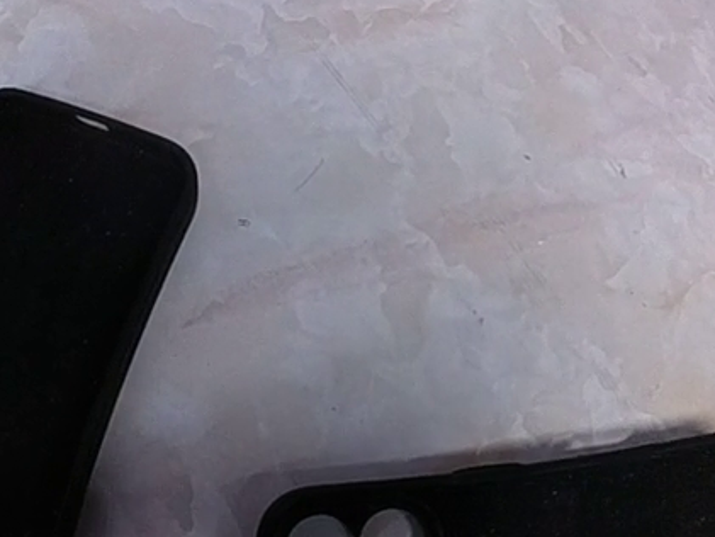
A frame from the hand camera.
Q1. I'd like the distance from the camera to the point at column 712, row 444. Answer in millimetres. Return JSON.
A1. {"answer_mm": 154}

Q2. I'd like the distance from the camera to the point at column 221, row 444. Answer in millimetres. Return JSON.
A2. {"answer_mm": 138}

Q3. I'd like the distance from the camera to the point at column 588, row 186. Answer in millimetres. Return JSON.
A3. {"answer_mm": 184}

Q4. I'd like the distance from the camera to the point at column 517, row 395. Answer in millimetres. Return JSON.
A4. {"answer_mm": 156}

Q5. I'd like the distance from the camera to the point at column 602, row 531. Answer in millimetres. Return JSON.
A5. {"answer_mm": 142}

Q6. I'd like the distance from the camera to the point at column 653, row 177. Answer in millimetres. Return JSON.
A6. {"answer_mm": 192}

